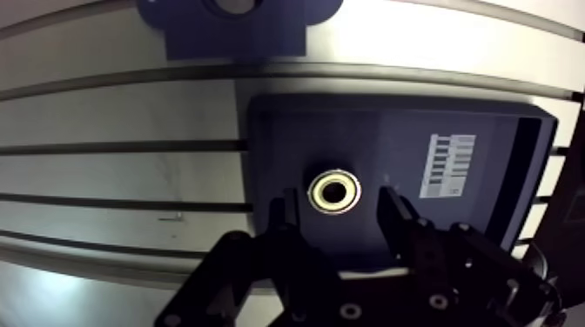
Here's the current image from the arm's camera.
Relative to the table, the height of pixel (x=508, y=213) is 0.024 metres.
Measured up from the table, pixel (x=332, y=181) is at 0.016 metres.
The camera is 0.197 metres above the table.
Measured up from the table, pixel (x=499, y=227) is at 0.020 metres.
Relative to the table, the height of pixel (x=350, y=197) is 0.017 metres.
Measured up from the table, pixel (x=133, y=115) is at 0.000 metres.
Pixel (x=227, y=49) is 0.026 metres above the table.
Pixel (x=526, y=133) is 0.017 metres above the table.
